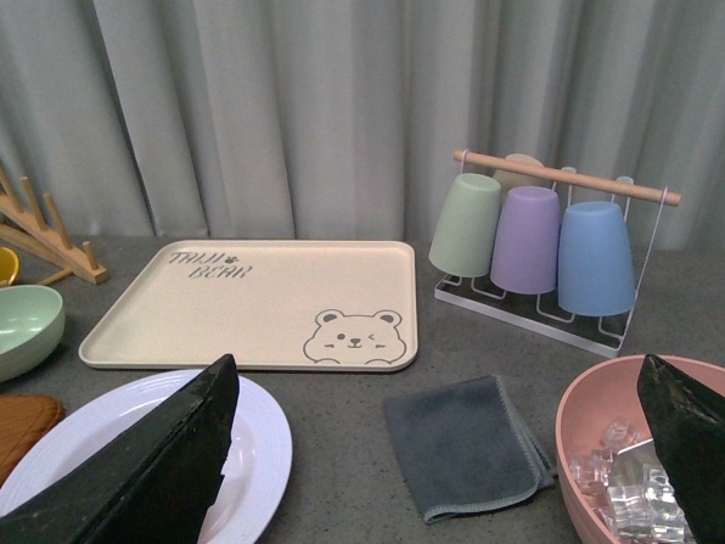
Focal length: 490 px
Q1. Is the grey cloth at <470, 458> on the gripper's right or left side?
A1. From what I can see, right.

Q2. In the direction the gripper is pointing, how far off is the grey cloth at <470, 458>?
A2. 198 millimetres along the approach axis.

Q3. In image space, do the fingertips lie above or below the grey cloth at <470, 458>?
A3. In the photo, the fingertips are above the grey cloth at <470, 458>.

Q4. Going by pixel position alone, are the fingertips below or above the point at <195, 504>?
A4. The fingertips appear above the point at <195, 504> in the picture.

